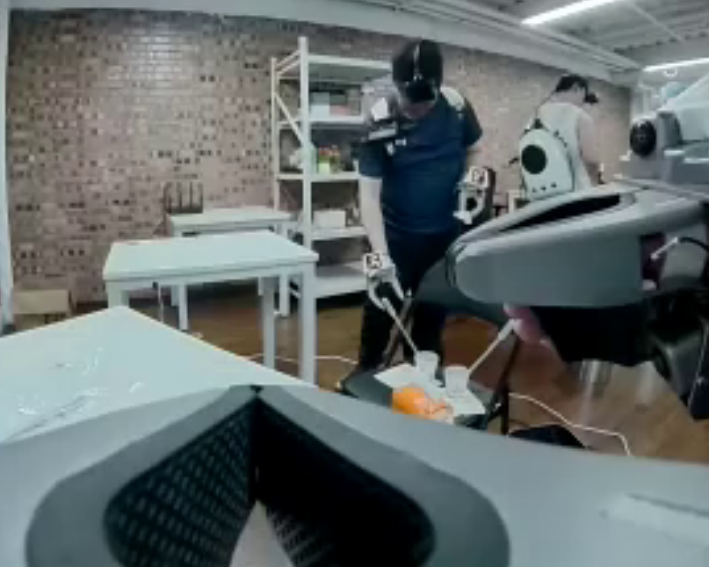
Question: Depth estimate for the bag located at (x=3, y=410), please.
A) 0.47 m
B) 0.23 m
C) 0.94 m
Answer: A) 0.47 m

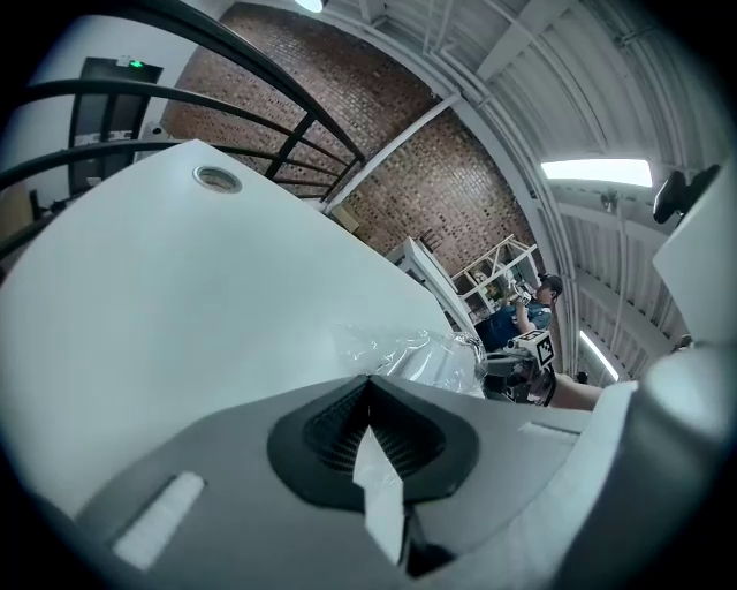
Question: Depth estimate for pixel (x=242, y=266), please.
A) 0.08 m
B) 0.14 m
Answer: B) 0.14 m

